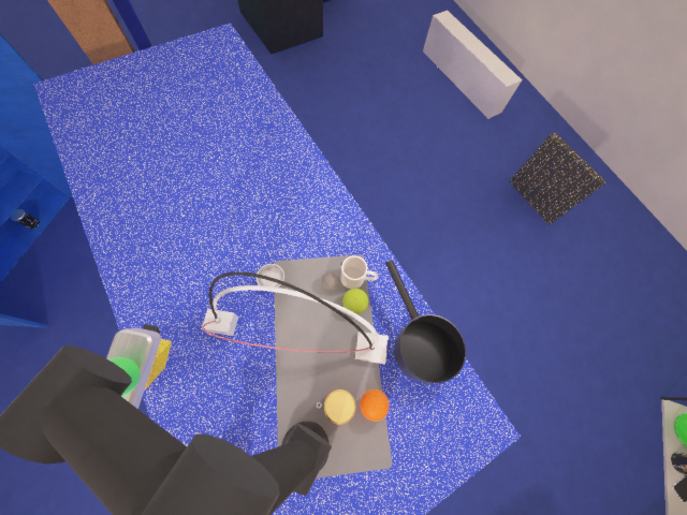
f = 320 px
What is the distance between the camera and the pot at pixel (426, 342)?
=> around 91.7 centimeters
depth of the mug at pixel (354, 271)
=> around 98.7 centimeters
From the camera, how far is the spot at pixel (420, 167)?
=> around 220.3 centimeters
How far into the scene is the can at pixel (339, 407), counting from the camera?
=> around 74.6 centimeters
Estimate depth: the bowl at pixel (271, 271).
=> around 97.4 centimeters
